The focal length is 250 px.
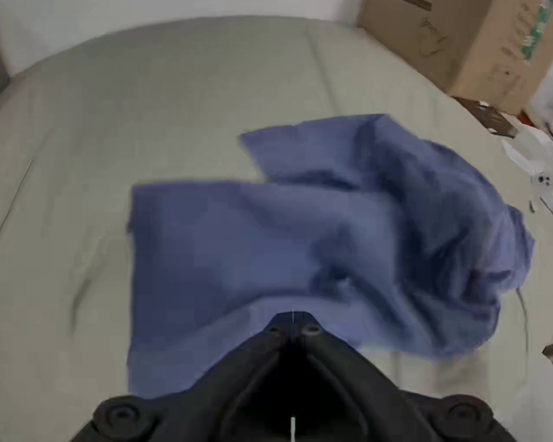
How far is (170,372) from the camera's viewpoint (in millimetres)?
158

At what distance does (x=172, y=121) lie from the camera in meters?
0.314

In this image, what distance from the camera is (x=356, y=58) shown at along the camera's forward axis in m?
0.538

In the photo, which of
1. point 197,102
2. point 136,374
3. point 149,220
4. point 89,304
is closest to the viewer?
point 136,374

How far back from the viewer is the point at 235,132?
12.16 inches

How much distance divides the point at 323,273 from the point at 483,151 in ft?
1.509

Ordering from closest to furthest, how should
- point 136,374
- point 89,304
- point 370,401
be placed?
point 370,401 < point 136,374 < point 89,304

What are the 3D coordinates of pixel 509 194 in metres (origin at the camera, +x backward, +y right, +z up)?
(-0.321, 0.427, 0.046)

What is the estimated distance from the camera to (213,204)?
239 mm

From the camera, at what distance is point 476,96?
21.08 inches

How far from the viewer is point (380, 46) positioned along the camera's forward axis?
669 millimetres

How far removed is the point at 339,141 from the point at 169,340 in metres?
0.280

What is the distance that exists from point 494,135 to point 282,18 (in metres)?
0.824

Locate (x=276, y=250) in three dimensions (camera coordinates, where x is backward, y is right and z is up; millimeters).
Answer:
(-218, 0, -26)

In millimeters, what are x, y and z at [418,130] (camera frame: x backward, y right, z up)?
(-369, 248, 158)

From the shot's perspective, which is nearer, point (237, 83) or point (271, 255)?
point (271, 255)

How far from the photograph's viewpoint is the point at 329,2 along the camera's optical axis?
0.735 m

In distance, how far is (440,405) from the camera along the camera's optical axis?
0.149 feet

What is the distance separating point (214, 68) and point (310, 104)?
0.704 ft

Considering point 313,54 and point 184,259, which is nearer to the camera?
point 184,259

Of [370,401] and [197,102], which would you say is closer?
[370,401]

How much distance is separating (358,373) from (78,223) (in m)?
0.287
